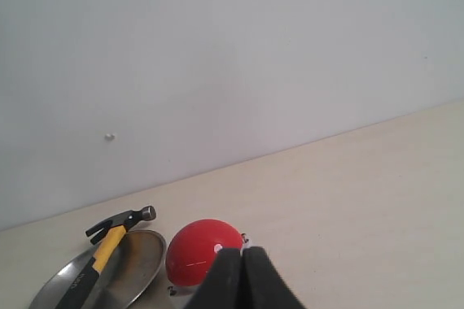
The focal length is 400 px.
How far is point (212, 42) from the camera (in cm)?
62.9
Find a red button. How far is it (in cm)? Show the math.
Position in the image: (196, 250)
Edge pixels: (167, 276), (229, 223)
Size in the image = √((229 - 167)² + (276 - 223)²) = 82 px
True size ≈ 8.9 cm
Distance = focal length × true size / size in the image = 400 × 8.9 / 82 = 43.4 cm
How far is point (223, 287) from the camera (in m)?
0.092
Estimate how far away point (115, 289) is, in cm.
54.1
